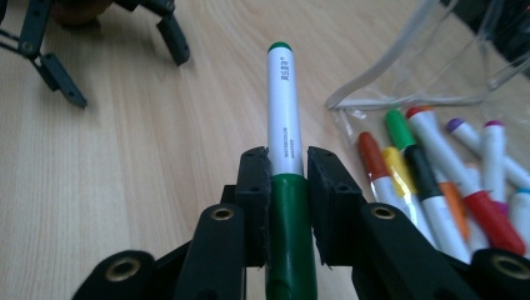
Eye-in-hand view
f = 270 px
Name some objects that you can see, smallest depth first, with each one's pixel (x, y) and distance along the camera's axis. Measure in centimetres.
1. yellow marker: [403, 183], 21.4 cm
2. clear plastic bag: [449, 51], 37.8 cm

